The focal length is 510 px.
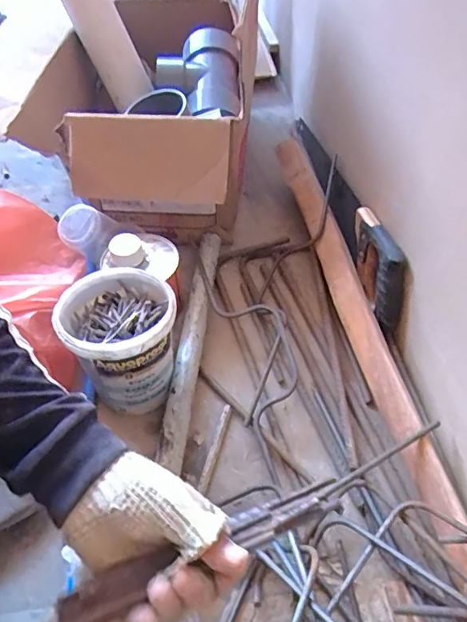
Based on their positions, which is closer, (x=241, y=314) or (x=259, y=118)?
(x=241, y=314)

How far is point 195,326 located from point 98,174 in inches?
9.55

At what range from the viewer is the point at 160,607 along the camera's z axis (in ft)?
1.134

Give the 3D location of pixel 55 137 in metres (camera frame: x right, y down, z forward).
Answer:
(-0.260, -0.254, 0.737)

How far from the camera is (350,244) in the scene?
0.721 meters

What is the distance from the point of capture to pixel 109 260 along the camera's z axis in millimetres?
661

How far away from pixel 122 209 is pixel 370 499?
0.511 metres

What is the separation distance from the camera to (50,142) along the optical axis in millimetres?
738

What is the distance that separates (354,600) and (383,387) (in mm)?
216

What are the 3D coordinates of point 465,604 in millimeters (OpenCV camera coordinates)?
(183, 231, 416)

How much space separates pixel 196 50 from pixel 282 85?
32.7 centimetres

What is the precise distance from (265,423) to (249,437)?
0.025 meters

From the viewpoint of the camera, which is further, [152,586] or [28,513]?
[28,513]

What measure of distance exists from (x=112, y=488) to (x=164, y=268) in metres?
0.363

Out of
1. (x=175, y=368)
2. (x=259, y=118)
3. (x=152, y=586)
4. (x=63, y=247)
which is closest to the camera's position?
(x=152, y=586)

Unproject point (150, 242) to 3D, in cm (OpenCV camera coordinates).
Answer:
(-11.3, -9.3, 69.0)

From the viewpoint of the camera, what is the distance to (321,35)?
2.689ft

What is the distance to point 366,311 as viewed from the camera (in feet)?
2.129

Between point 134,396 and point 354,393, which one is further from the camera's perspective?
point 354,393

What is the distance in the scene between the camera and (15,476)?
37.0cm

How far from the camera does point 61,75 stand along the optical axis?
0.803 metres

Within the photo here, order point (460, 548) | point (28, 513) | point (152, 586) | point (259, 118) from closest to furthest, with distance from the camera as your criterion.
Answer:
point (152, 586), point (460, 548), point (28, 513), point (259, 118)

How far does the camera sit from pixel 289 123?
3.487 ft
